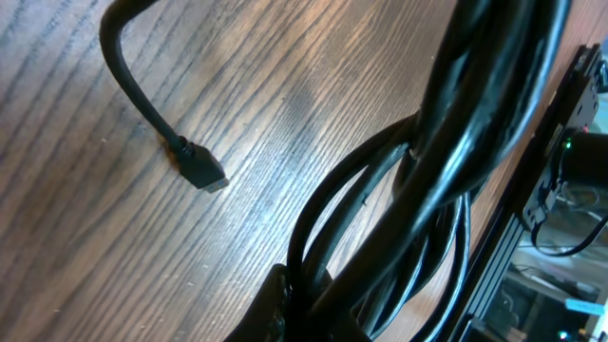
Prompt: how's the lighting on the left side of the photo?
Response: it's fairly bright, with a soft sheen on the surface.

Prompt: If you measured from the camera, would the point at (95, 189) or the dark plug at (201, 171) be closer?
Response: The point at (95, 189).

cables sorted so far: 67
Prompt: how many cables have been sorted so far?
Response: 67 cables

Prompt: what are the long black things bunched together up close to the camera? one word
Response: cables

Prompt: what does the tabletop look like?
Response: it's brown with a visible wood grain.

